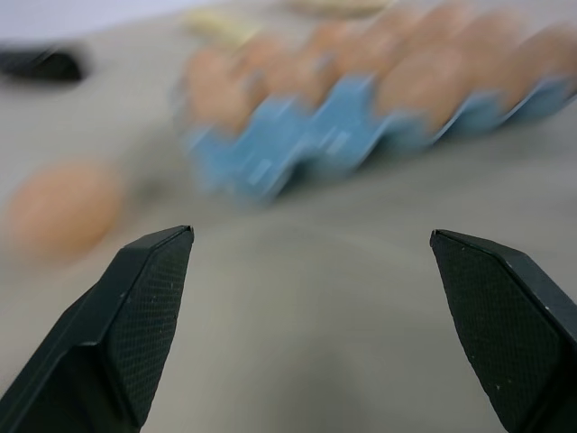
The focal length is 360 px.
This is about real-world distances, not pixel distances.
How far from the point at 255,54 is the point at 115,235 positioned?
153 millimetres

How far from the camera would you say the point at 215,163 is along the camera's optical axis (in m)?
0.193

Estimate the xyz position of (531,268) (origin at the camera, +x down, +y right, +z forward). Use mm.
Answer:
(10, 49, 70)

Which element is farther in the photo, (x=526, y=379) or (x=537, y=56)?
(x=537, y=56)

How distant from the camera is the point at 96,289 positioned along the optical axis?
65mm

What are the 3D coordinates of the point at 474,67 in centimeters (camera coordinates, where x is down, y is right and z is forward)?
(-8.8, 10.9, 20.6)

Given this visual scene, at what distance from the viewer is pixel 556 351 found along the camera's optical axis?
2.29 inches

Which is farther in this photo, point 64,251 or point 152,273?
point 64,251

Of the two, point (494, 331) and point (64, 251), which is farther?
point (64, 251)

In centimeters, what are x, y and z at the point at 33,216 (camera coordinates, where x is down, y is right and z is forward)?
(-0.1, -11.7, 16.2)

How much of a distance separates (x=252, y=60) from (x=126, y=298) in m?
0.217

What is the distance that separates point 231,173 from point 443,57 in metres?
0.144

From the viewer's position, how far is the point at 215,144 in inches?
7.76

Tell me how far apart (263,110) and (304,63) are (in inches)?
2.36

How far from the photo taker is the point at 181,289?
3.61 inches

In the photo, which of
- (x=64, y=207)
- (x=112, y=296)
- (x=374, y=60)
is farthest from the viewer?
(x=374, y=60)

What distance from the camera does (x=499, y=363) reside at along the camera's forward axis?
0.232 feet

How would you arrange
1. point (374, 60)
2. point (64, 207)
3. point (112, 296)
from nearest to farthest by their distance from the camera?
1. point (112, 296)
2. point (64, 207)
3. point (374, 60)

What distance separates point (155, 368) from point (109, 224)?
11.6 cm

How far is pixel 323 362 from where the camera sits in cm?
11.2

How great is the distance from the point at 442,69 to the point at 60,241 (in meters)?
0.222

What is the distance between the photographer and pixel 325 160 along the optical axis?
186 mm

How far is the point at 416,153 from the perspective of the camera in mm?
205
